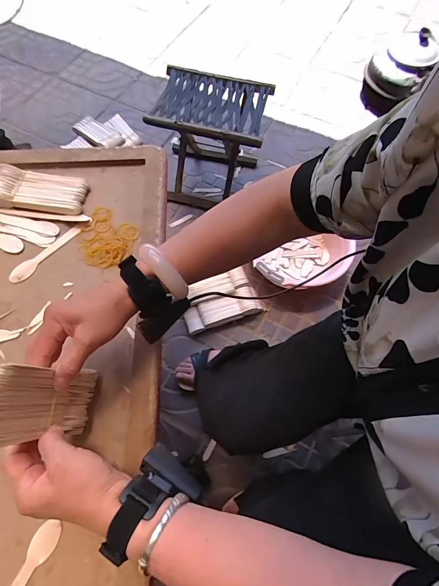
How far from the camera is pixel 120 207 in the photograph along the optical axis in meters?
0.539

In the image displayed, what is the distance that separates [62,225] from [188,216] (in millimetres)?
560

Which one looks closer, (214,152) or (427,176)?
(427,176)

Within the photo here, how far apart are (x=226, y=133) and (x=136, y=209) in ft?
1.251

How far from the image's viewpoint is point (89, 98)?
126.7cm

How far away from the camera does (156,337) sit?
38.7 centimetres

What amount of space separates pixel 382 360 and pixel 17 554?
0.446 metres

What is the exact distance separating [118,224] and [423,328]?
0.451 meters

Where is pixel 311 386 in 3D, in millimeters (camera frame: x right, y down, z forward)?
(116, 118, 392)

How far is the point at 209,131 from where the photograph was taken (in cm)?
77.4

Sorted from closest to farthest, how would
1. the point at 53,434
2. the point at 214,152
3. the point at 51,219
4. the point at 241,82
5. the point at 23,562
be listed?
1. the point at 53,434
2. the point at 23,562
3. the point at 51,219
4. the point at 241,82
5. the point at 214,152

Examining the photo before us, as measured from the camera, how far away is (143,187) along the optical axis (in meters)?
0.543

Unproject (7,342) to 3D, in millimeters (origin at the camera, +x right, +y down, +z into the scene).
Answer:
(-301, 70, 444)

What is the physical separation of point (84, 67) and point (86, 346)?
1.467 m

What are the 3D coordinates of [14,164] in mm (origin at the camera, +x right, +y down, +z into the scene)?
(-363, -227, 553)

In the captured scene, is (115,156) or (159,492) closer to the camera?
(159,492)

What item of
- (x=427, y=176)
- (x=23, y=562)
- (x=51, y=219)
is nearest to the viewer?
(x=427, y=176)

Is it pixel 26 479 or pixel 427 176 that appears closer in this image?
pixel 427 176

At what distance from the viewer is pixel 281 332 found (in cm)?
90.8

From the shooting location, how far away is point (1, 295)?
1.551ft

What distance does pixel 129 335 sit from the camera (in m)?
0.449

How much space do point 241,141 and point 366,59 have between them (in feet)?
2.638

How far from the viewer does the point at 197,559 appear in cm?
24.3
